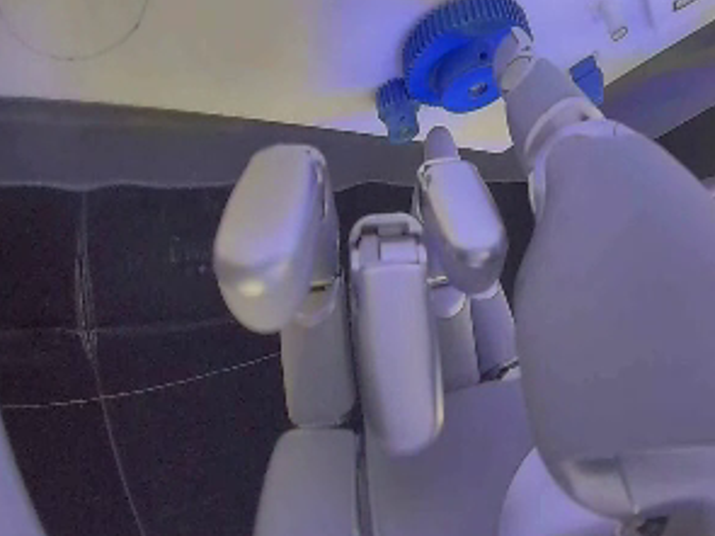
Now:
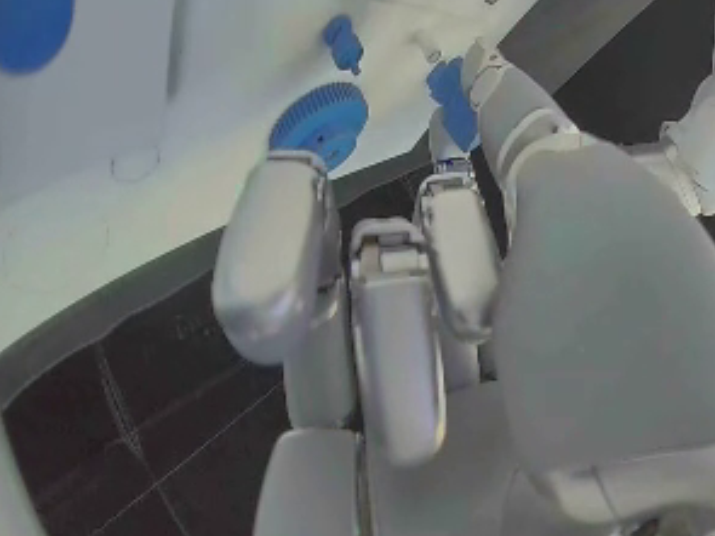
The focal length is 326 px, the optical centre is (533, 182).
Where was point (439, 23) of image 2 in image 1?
[627, 3]
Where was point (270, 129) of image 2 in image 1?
[427, 10]
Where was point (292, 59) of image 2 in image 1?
out of view
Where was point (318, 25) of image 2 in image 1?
out of view
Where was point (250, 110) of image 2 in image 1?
out of view
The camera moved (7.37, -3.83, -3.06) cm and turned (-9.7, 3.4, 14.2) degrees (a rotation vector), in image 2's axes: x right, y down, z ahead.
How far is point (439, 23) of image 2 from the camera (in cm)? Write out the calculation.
Same point in image 1: (627, 3)
Lens distortion: too large to triangulate
Depth ≈ 18.1 cm
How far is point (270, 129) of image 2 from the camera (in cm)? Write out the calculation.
Same point in image 1: (427, 10)
Lens distortion: too large to triangulate
Depth ≈ 13.6 cm
